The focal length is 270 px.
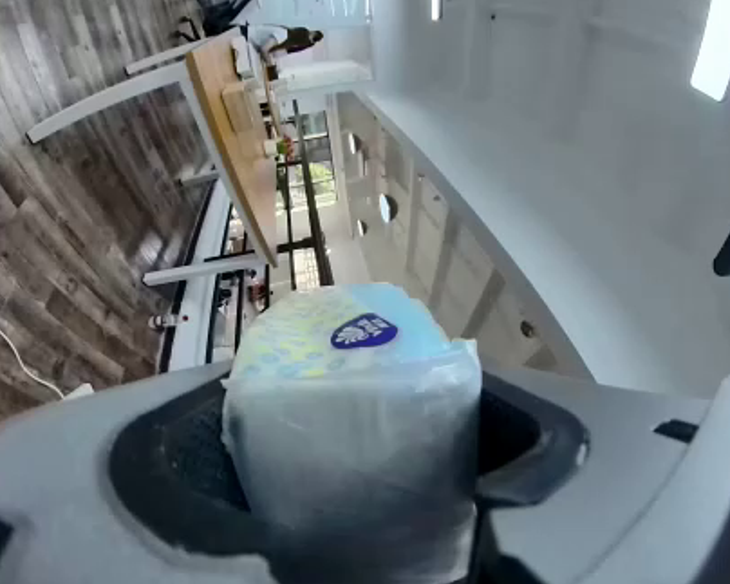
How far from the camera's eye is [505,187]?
2182 mm

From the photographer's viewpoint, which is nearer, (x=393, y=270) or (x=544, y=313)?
(x=544, y=313)

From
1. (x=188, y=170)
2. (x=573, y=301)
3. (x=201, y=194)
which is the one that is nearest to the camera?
(x=573, y=301)

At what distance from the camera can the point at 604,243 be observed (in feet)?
6.11

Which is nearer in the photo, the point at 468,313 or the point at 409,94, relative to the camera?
the point at 409,94

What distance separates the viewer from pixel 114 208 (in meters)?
0.98

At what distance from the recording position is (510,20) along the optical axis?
2.02m

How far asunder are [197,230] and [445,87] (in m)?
4.22

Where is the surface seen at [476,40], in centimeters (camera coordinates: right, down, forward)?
(159.1, -325.2, 251.4)

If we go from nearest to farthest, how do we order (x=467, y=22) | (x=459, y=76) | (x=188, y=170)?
(x=188, y=170), (x=467, y=22), (x=459, y=76)

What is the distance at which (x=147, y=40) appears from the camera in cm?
101.9

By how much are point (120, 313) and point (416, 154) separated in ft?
9.35

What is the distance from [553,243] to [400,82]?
12.367 ft

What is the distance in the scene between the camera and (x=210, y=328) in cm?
154.5

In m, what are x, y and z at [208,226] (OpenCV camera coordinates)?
(-1.242, -0.470, 1.920)

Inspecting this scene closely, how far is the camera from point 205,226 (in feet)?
6.23

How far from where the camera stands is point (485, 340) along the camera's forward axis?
17.576 ft

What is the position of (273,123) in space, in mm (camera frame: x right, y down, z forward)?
(-899, -1607, 2213)

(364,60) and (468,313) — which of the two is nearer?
(364,60)

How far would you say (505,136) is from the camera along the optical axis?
8.887ft

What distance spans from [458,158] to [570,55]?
5.472 feet

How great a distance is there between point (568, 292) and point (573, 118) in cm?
196.9

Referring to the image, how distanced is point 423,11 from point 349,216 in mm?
5029
